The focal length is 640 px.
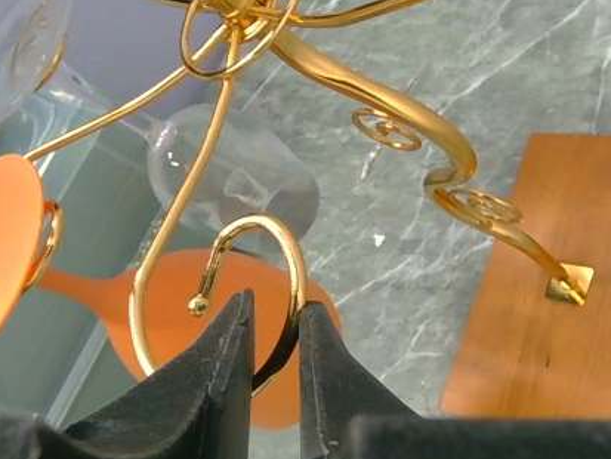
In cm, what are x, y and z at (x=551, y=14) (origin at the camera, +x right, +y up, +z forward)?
(20.1, 17.6, 52.4)

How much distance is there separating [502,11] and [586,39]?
0.086m

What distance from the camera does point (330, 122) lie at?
2.059ft

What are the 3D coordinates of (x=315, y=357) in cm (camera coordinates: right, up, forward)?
(0.2, -2.0, 10.3)

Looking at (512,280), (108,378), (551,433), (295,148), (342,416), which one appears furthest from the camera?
(295,148)

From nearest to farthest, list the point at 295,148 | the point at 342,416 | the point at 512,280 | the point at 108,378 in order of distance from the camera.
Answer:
1. the point at 342,416
2. the point at 512,280
3. the point at 108,378
4. the point at 295,148

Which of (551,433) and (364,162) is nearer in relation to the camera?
(551,433)

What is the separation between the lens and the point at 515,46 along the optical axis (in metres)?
0.533

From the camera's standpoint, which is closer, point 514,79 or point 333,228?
point 514,79

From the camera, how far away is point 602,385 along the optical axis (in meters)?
0.383

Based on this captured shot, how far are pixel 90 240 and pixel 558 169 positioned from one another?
14.13 inches

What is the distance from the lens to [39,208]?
194 millimetres

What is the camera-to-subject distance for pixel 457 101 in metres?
0.546

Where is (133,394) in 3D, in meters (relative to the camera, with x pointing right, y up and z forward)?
(-0.024, -0.023, 0.089)

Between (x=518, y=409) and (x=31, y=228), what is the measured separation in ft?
1.067

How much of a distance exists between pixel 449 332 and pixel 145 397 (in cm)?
41.0

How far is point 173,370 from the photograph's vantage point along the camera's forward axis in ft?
0.318

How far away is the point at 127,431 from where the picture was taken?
7.3 cm

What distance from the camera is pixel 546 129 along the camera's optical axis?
48.8cm

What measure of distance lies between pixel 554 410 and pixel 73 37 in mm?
579

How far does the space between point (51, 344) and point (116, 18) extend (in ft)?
1.223

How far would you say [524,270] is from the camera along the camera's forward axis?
43.7 cm

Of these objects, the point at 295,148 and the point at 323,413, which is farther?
the point at 295,148
